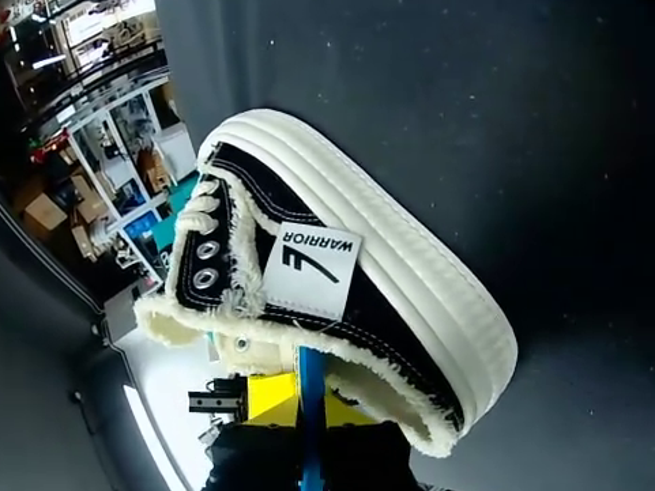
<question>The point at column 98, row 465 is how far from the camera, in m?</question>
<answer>1.636 metres</answer>
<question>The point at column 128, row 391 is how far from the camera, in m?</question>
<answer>2.514 metres</answer>
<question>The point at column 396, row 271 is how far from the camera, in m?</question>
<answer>0.103 metres</answer>
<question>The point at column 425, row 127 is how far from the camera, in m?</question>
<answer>0.093 metres</answer>
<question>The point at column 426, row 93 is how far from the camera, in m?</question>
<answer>0.084 metres</answer>
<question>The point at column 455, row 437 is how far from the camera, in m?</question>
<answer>0.078 metres</answer>
